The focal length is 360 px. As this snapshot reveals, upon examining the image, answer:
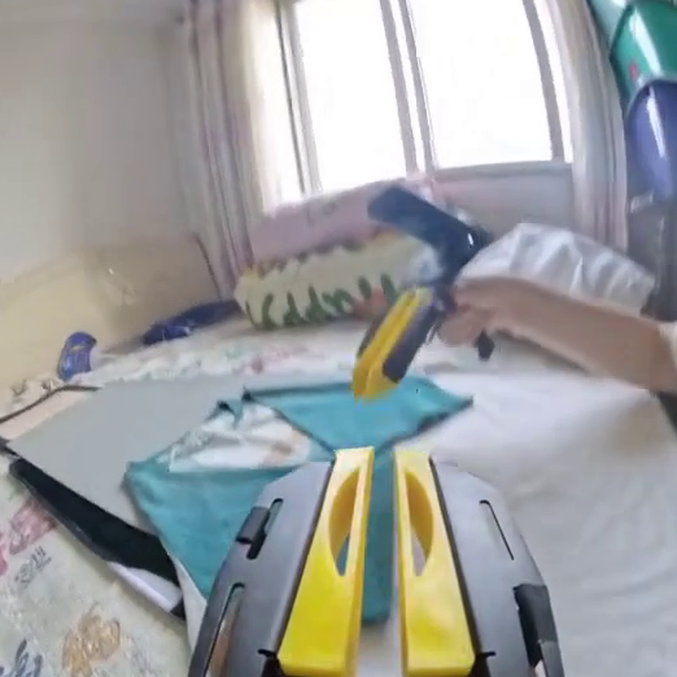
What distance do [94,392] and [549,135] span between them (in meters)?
2.58

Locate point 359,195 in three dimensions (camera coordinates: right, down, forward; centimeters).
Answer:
(8.0, -62.7, 156.9)

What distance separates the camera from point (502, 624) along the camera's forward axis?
0.05 metres

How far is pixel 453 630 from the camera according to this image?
0.05 meters

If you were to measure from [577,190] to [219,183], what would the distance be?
7.236 feet

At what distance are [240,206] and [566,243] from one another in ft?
7.06

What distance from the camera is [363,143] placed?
7.822 ft

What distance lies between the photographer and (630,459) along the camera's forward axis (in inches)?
13.18

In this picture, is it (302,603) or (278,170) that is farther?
(278,170)

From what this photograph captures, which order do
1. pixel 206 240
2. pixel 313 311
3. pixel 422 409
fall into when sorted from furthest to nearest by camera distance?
pixel 206 240 > pixel 313 311 > pixel 422 409

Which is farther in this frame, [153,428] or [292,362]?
[292,362]

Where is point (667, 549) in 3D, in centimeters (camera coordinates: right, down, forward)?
(29.8, 16.7, 20.1)

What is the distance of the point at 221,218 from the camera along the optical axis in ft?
8.56

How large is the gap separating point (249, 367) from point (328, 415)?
0.54 metres

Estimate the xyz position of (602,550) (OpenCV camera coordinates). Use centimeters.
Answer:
(23.2, 17.1, 22.4)

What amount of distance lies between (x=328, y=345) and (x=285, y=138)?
200.7 cm

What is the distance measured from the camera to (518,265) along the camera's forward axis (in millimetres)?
890

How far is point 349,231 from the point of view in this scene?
1613 millimetres

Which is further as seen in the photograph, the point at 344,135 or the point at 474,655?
the point at 344,135

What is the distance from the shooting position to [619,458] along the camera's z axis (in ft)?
1.12

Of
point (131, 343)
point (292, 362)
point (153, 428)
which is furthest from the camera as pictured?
point (131, 343)

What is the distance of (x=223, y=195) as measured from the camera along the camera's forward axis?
2516 millimetres

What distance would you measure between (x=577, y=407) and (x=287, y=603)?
1.851 ft
